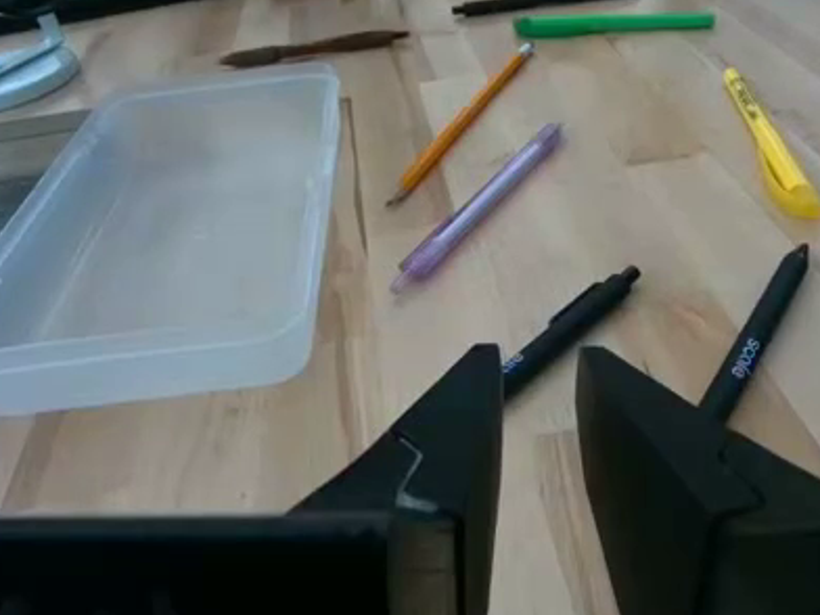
The range from the camera to the green pen near (576, 26) is 489 millimetres.
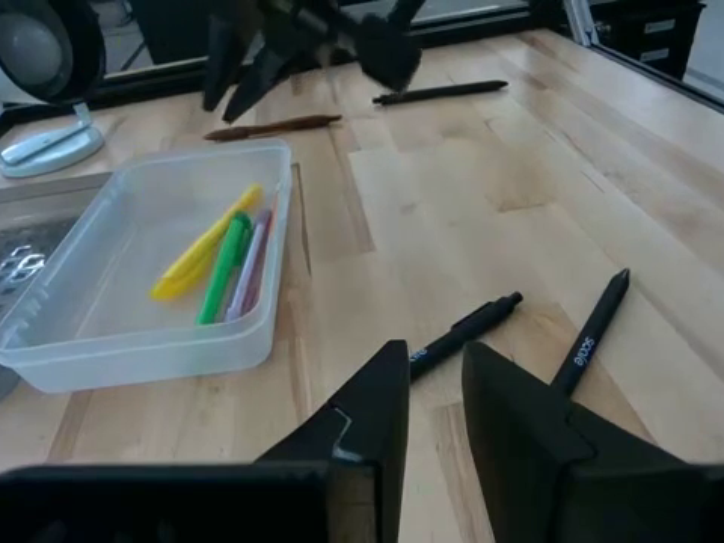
The range from the camera to the lilac pen near (240, 285) is 310 millimetres.
